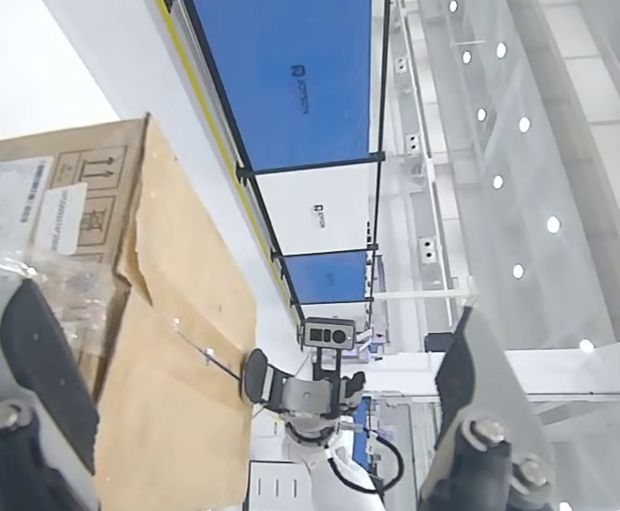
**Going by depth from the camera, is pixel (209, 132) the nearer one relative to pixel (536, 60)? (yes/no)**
yes

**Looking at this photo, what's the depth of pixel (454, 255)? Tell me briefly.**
The camera depth at pixel (454, 255) is 6.60 m.

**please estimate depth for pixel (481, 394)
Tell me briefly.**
By my estimate, pixel (481, 394) is 0.09 m from the camera.

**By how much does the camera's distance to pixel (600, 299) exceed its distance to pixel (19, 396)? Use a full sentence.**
Compared with pixel (19, 396), pixel (600, 299) is farther from the lens by 4.84 m.

